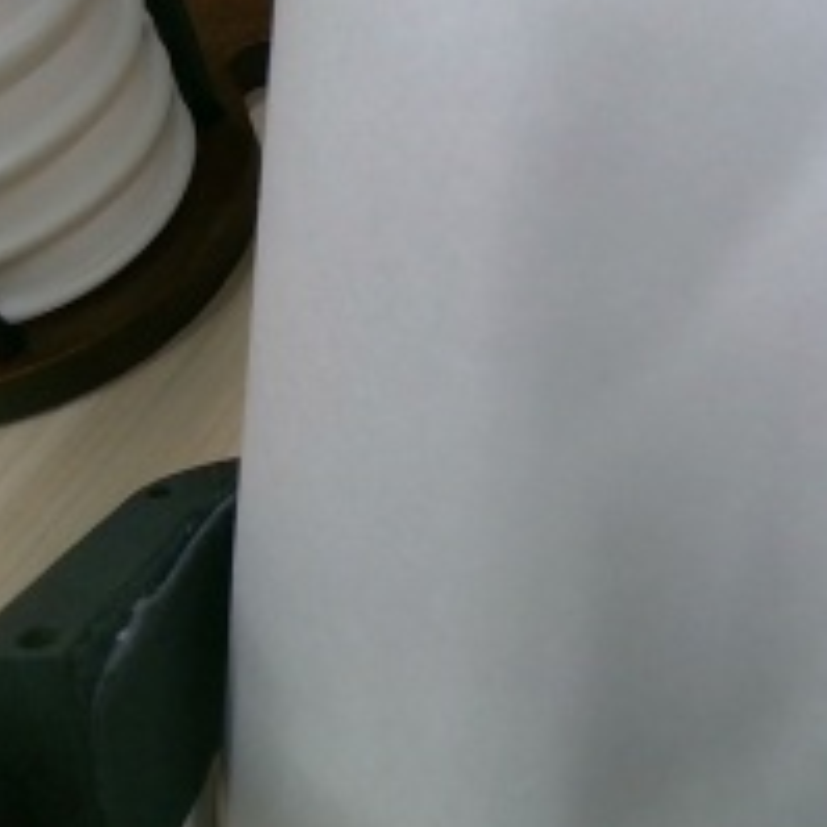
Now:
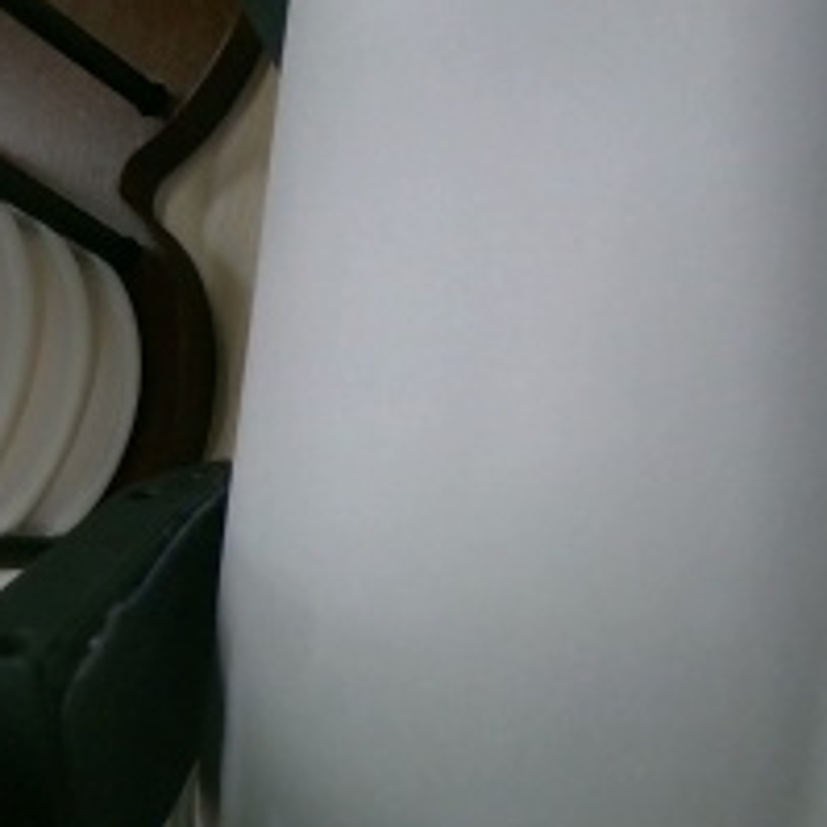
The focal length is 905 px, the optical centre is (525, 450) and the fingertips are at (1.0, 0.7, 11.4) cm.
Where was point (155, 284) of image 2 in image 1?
[225, 150]
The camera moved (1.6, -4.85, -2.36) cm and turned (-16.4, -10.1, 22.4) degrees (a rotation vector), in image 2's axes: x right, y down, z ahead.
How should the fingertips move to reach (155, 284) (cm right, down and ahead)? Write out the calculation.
Same point in image 1: (225, 150)
Lens distortion: small
Corrected for the turn = (225, 150) rotated by (16.4, 10.1, -22.4) degrees = (217, -17)
Disparity in y = -17 - 284 = -301 px
Pixels from centre = -17 - 450 = -467 px
Depth = (focal length · move down - pixels from centre · move ahead) / disparity = (905 · (-4.85) - (-467) · (-2.36)) / (-301) = (-4389.25 - 1102.12) / (-301) = -5491.37 / (-301) = 18.2 cm
Right of the camera = (x - centre x) · depth / focal length = (155 - 525) · 18.2 / 905 = -7.4 cm
Down from the camera = (y - centre y) · depth / focal length = (284 - 450) · 18.2 / 905 = -3.3 cm
Offset = (right, down, depth) - fingertips = (-7.4, -3.3, 18.2) - (1.0, 0.7, 11.4) = (-8.4, -4.0, 6.8) cm
If I closed now, would that point be between the fingertips? no
